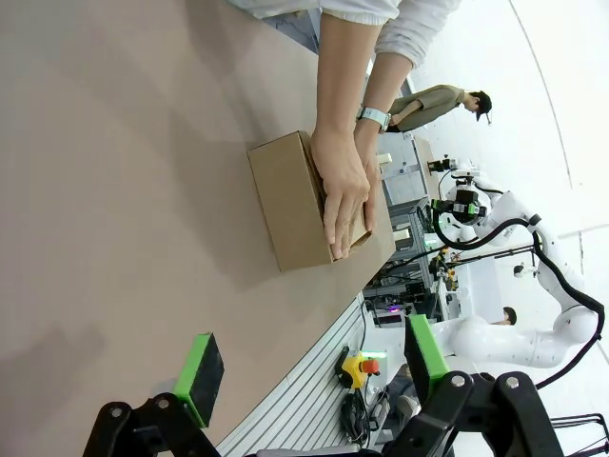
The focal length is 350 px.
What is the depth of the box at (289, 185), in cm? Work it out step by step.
Physical span ≈ 17.6 cm
Edge pixels: (277, 140), (311, 266)
Span in pixels = √((311 - 277)² + (266 - 140)²) = 131 px
Depth = focal length · physical span / span in pixels = 350 · 17.6 / 131 = 47.0 cm
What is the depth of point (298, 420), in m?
0.675
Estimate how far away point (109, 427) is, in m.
0.079
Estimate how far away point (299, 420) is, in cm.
67.5
